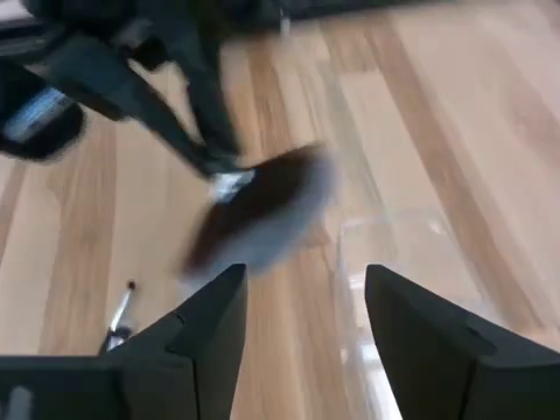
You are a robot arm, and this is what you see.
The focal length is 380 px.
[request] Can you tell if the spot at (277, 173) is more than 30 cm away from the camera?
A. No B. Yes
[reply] A
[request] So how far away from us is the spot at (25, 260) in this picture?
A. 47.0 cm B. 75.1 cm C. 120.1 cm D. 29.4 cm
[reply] D
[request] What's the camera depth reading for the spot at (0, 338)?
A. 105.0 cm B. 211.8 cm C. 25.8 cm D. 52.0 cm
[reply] C
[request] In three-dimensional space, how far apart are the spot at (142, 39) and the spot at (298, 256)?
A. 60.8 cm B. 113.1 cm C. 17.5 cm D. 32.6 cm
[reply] C
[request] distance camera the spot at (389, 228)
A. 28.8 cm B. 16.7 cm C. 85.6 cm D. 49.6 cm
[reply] A
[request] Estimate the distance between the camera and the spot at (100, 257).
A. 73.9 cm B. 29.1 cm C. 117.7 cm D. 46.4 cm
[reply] B
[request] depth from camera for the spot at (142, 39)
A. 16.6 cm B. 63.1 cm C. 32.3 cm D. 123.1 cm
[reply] A
